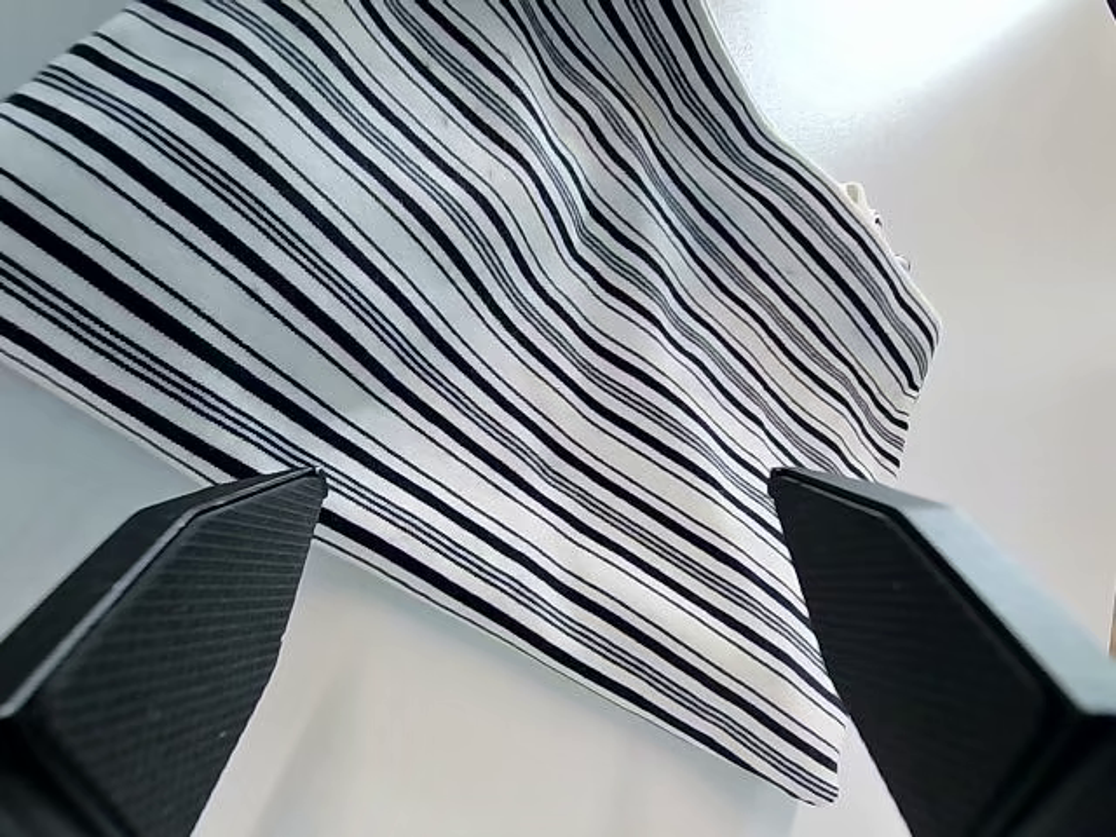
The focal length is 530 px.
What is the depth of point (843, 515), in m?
0.076
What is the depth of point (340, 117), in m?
0.130
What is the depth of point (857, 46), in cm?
23.8
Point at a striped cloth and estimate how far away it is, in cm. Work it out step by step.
Location: (525, 349)
Edge pixels: (79, 41), (889, 475)
Span in pixels = sqrt((889 - 79)^2 + (475 - 41)^2) = 919 px
Physical span ≈ 27.8 cm
Distance from the camera = focal length * physical span / span in pixels = 530 * 27.8 / 919 = 16.0 cm
